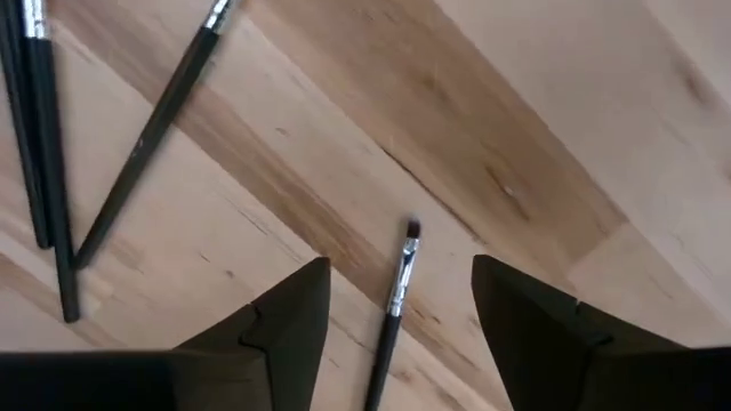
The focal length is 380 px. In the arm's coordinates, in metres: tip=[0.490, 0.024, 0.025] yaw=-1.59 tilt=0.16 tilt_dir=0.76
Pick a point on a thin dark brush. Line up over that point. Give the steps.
Thin dark brush: at (395, 299)
Where the gripper would land: (411, 238)
Offset right in the image ≈ -0.006 m
Offset up in the image ≈ -0.025 m
Image right, in the arm's axes = (cos(yaw), sin(yaw)) = (cos(-1.59), sin(-1.59)) = (-0.019, -1.000)
Image up, in the arm's axes = (-sin(yaw), cos(yaw)) = (1.000, -0.019)
Move = offset right × image right + offset up × image up = -0.006 × (-0.019, -1.000) + (-0.025) × (1.000, -0.019) = (-0.025, 0.006) m
Goal = tip + move = (0.490, 0.024) + (-0.025, 0.006) = (0.465, 0.030) m
Distance to move = √((-0.025)² + 0.006²) = 0.026 m
Lined up already (within 0.02 m)? 0.026 ≥ 0.02, so no
